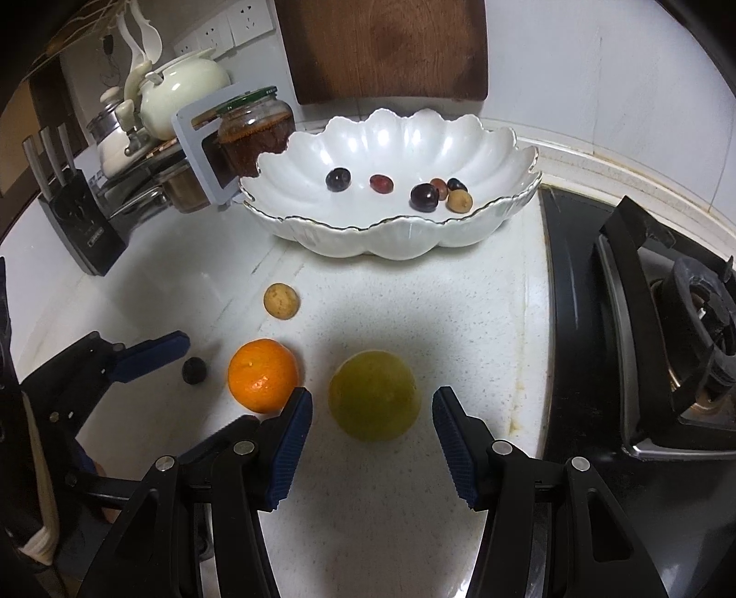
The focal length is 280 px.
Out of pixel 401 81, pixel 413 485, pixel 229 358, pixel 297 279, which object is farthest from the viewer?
pixel 401 81

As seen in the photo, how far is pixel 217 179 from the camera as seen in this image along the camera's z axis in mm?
319

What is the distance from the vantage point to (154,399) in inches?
7.20

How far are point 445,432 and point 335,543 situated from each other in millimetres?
91

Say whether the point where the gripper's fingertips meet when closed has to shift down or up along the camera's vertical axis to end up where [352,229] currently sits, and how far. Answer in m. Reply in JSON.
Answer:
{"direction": "up", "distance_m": 0.087}

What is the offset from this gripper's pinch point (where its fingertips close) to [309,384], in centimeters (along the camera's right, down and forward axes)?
(-4.1, 0.7, 4.6)

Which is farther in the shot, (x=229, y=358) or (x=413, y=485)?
(x=229, y=358)

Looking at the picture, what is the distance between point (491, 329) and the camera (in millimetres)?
179

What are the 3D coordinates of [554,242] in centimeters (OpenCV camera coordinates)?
(16.7, -6.8, 21.5)

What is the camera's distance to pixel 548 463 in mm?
68

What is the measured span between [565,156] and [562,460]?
358mm

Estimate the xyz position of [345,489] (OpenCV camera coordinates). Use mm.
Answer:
(-15, 94, 133)

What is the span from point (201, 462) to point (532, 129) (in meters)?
0.44

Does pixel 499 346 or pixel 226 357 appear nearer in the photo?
pixel 499 346

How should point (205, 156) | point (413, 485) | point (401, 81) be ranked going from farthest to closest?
point (205, 156) > point (401, 81) > point (413, 485)

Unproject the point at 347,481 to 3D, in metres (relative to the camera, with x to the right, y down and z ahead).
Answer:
(-0.014, 0.090, 0.136)

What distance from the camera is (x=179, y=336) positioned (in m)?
0.14

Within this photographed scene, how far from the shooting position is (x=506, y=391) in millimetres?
152

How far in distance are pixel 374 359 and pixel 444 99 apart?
0.35 metres

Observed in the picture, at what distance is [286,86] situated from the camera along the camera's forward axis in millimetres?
330

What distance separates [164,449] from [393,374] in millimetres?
184

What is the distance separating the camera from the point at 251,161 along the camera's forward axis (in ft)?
0.96

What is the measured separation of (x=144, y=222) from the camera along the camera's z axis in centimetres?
44.0

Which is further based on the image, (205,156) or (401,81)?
(205,156)

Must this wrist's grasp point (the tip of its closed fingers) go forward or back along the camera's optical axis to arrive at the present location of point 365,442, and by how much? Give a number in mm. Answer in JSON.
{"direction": "forward", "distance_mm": 19}

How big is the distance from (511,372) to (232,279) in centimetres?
25.2

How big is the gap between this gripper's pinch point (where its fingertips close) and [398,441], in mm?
39
